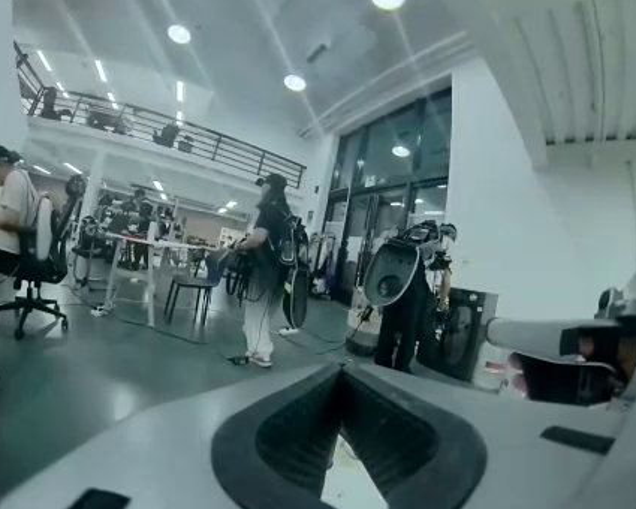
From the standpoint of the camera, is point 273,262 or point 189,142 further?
point 189,142

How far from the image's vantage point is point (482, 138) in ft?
8.04

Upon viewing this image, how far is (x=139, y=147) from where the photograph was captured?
4.12 metres

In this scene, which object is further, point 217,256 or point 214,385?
point 217,256

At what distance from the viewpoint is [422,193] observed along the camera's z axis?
3.59 m

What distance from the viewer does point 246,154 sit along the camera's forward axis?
221.44 inches

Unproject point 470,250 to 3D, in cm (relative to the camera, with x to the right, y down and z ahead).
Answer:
(191.2, -4.9, 248.0)

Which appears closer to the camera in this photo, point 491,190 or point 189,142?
point 491,190

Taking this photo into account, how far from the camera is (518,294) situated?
1934 millimetres

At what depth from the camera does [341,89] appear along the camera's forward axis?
4.64m

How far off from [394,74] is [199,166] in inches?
185.05

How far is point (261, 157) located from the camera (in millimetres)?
5828

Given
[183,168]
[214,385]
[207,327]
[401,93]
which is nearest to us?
[214,385]

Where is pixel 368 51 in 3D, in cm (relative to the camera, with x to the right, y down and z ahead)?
(91.4, -395.4, 343.7)

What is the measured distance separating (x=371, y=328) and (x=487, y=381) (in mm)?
1181

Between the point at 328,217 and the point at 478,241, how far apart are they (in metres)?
3.74

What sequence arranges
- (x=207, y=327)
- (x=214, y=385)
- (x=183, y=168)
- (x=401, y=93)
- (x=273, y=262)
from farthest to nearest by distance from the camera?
1. (x=183, y=168)
2. (x=401, y=93)
3. (x=207, y=327)
4. (x=273, y=262)
5. (x=214, y=385)

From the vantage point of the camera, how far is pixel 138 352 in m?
1.28

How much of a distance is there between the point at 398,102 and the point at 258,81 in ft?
11.59

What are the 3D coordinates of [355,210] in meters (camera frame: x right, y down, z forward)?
(0.811, -0.969, 4.823)

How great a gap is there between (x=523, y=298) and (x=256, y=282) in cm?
269.6

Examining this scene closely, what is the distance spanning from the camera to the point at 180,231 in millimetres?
5407

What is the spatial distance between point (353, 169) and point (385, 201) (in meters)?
1.47
